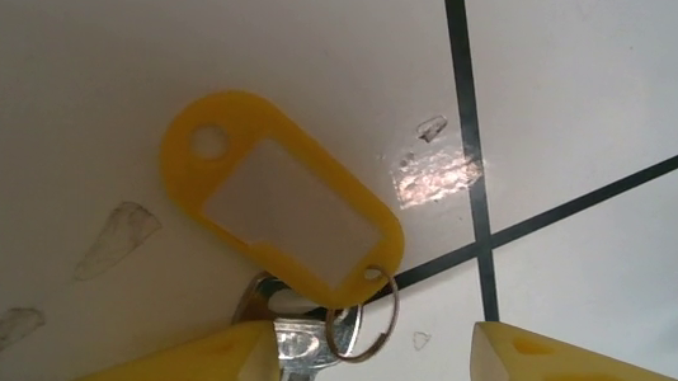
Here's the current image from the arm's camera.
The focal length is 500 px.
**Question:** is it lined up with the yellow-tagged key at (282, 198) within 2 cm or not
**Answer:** No.

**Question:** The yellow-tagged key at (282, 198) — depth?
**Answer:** 8.4 cm.

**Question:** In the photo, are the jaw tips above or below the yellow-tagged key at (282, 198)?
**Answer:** Below.

